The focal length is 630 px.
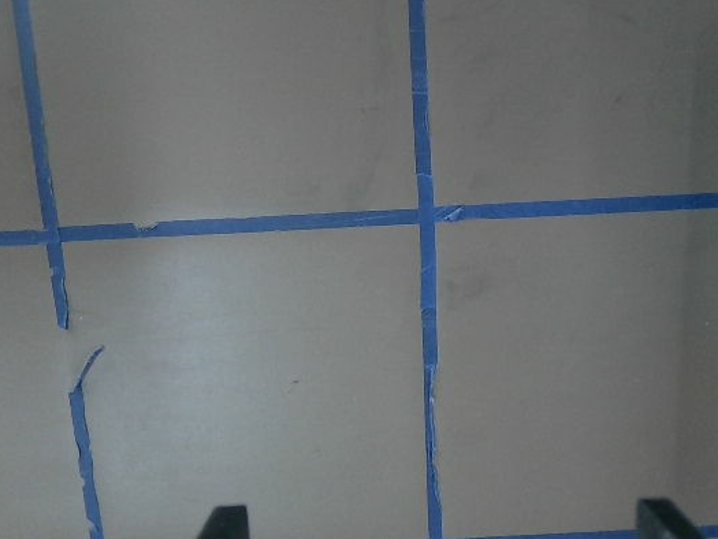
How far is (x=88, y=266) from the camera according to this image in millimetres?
432

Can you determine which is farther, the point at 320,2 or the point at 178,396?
the point at 178,396

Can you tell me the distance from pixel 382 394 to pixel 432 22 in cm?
24.7

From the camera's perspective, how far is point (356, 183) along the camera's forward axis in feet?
1.36

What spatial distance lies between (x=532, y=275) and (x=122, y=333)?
28.1 cm

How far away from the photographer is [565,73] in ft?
1.29

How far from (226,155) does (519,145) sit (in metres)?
0.19

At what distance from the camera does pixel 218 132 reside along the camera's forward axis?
16.20 inches

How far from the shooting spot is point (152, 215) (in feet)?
1.39

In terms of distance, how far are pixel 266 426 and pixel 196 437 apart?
0.05 meters

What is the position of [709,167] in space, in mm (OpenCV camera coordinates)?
(228, -66, 399)

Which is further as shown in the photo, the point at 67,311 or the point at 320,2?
the point at 67,311

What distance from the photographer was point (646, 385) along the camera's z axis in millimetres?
429

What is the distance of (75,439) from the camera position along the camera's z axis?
0.46 metres

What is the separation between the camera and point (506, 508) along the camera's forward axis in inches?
17.74

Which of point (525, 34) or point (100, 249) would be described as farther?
point (100, 249)

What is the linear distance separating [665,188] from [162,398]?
0.37 m

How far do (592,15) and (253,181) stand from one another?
0.24 m

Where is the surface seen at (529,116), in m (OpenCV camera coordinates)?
(0.109, -0.097, 0.400)

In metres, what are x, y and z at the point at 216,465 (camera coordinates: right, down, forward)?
(-0.101, 0.140, 0.455)

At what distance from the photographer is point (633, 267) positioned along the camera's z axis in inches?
16.30
